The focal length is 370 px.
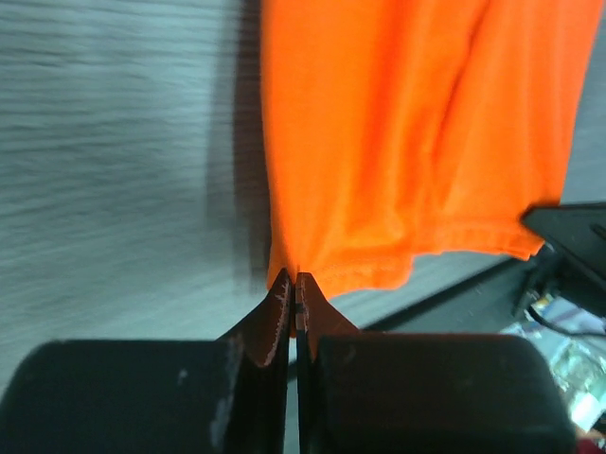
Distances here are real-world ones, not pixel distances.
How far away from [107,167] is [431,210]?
0.16 metres

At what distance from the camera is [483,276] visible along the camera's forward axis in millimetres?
337

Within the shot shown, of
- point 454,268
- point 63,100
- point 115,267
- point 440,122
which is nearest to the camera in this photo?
point 63,100

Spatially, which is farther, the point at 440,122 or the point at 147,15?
the point at 440,122

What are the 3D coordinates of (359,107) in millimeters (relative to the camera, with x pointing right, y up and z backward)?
(24, 53, -161)

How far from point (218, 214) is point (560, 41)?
0.22m

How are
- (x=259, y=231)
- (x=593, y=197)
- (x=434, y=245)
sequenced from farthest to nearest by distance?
(x=593, y=197) → (x=434, y=245) → (x=259, y=231)

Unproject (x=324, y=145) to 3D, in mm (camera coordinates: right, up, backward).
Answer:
(9, 35, -156)

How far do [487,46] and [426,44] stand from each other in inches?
1.56

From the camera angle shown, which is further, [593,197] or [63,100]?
[593,197]

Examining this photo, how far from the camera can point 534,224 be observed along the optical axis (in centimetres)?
23.6

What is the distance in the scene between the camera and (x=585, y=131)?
0.33 metres

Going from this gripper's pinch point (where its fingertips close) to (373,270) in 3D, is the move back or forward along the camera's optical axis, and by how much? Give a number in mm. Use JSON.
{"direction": "forward", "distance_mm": 47}

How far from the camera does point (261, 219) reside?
0.16 metres

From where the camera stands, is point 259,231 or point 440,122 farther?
point 440,122

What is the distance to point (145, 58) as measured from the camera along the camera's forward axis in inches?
4.22

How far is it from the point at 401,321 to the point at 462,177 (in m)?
0.12

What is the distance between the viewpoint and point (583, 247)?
230 mm

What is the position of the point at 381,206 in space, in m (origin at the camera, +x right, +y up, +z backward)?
(0.038, 0.011, -0.182)

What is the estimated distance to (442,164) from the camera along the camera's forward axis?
7.80 inches

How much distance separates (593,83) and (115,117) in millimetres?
345

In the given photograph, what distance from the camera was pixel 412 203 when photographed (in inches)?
7.70

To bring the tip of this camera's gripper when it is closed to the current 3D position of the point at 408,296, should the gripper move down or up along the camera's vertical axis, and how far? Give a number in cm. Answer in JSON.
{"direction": "down", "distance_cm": 3.1}

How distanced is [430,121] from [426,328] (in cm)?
19.0

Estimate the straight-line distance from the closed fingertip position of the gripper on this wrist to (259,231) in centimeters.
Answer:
2.7

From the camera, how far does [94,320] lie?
13.6cm

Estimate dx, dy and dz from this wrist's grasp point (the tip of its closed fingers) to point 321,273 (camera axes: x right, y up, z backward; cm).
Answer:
(1.2, -0.3, -2.9)
